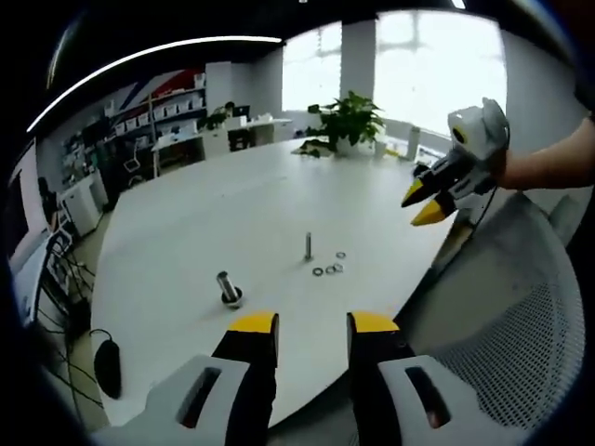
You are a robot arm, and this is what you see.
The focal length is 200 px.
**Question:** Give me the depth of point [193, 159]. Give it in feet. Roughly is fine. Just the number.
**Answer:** 10

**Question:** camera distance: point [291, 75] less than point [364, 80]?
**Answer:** no

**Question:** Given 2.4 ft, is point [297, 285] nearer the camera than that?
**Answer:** yes

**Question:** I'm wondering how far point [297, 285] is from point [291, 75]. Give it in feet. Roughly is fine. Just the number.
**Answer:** 13

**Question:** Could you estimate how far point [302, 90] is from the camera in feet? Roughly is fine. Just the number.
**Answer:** 10

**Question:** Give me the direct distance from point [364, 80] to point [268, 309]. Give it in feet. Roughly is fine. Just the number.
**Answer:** 10

